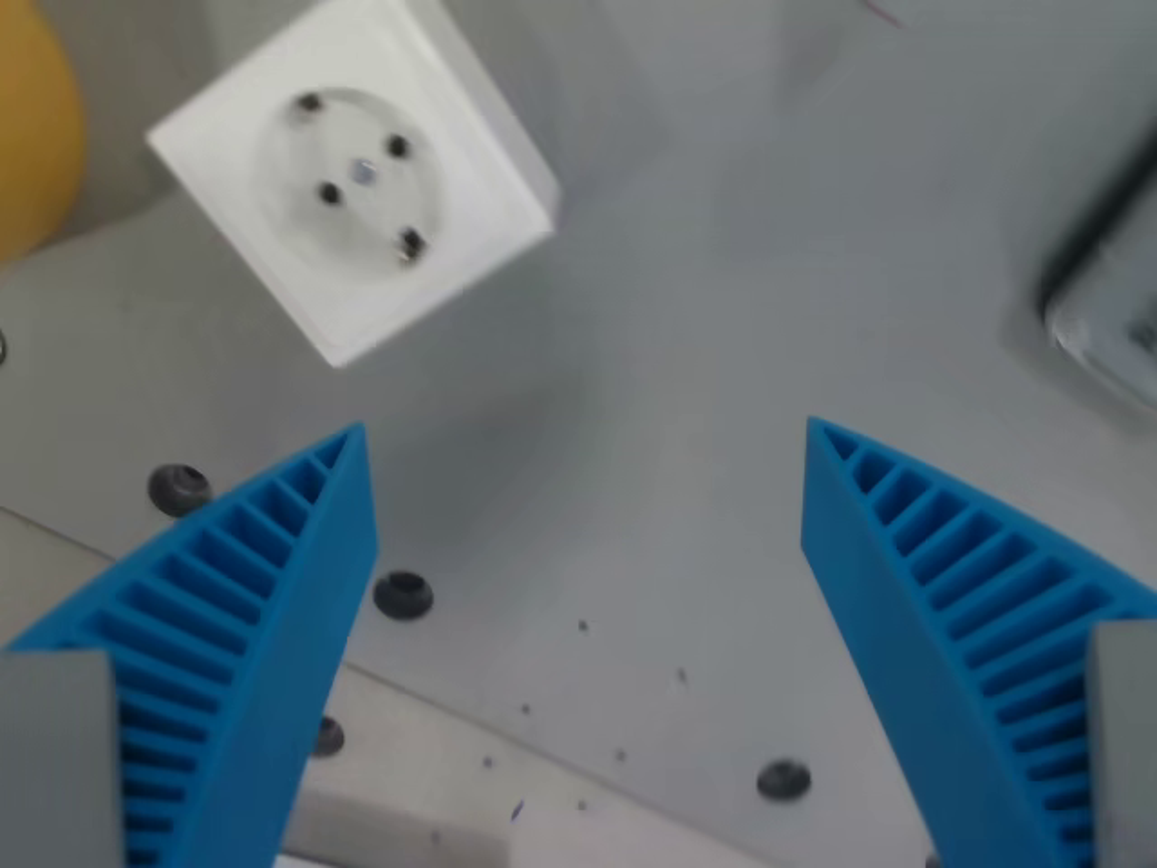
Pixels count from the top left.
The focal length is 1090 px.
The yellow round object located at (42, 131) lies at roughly 0.25m from the camera.
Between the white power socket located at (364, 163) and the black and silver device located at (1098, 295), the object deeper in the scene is the black and silver device.
